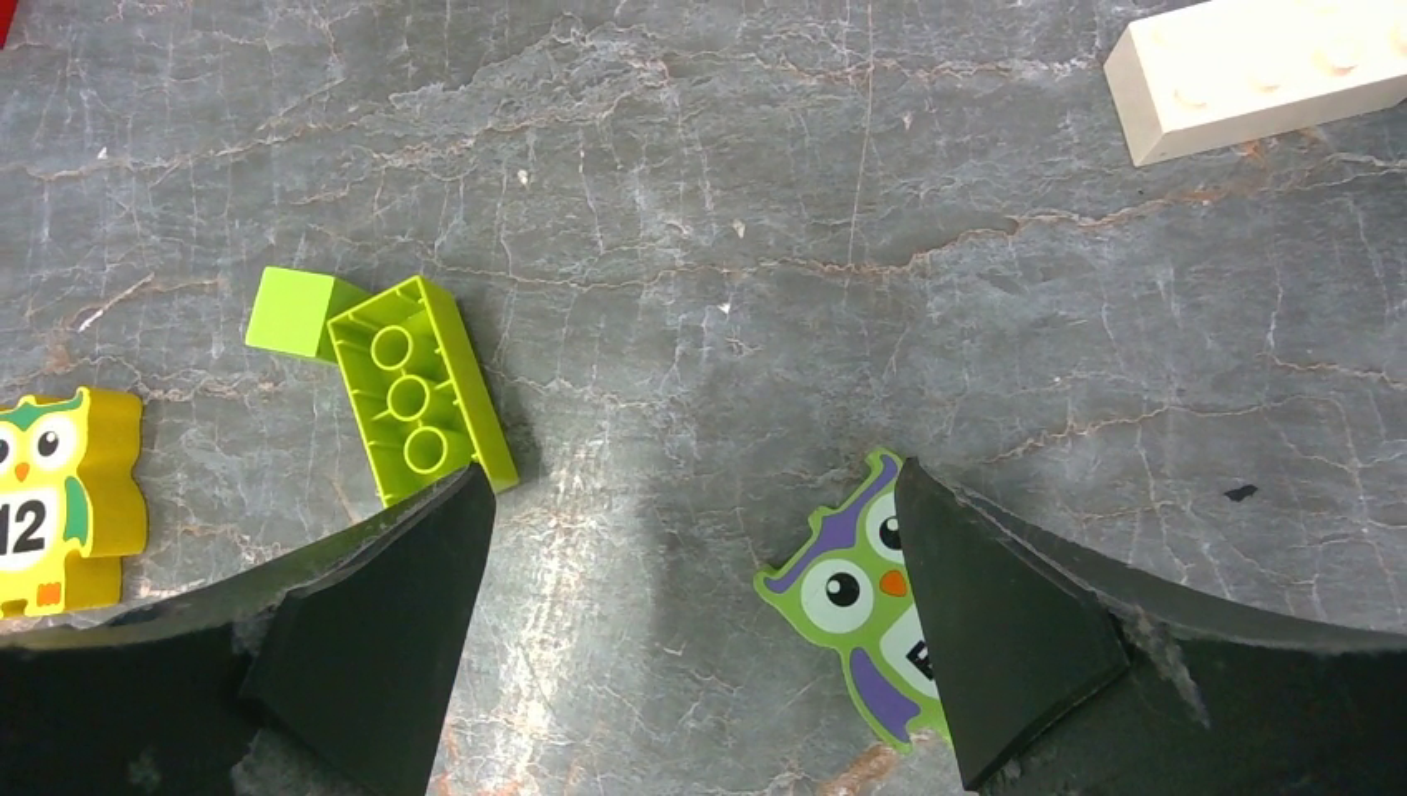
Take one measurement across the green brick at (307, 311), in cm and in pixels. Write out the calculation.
True span ≈ 2.5 cm
Endpoints: (298, 356), (316, 273)
Apparent span = √((316 − 298)² + (356 − 273)²) = 85 px
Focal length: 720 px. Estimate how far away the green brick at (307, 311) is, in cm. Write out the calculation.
Distance = focal length × true span / apparent span = 720 × 2.5 / 85 = 21.2 cm
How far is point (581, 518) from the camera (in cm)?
20.7
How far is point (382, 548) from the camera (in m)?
0.098
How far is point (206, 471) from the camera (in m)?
0.233
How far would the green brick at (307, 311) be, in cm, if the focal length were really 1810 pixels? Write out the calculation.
Distance = focal length × true span / apparent span = 1810 × 2.5 / 85 = 53.2 cm
